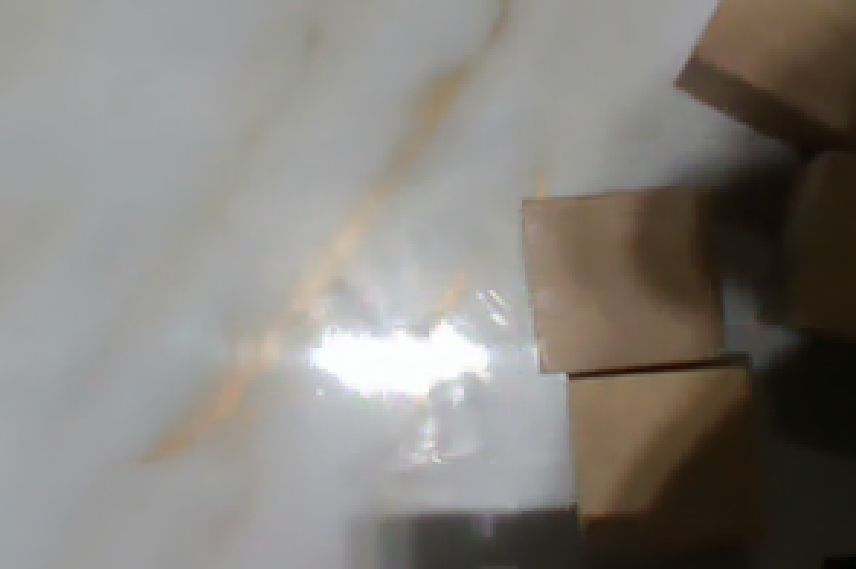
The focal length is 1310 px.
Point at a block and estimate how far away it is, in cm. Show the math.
Location: (619, 265)
Opposite edges: (532, 290), (711, 272)
Apparent size = √((711 - 532)² + (290 - 272)²) = 180 px
Actual size ≈ 3.0 cm
Distance from the camera = focal length · actual size / apparent size = 1310 · 3.0 / 180 = 21.8 cm
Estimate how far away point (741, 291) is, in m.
0.246
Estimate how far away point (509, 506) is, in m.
0.248
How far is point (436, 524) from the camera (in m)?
0.249
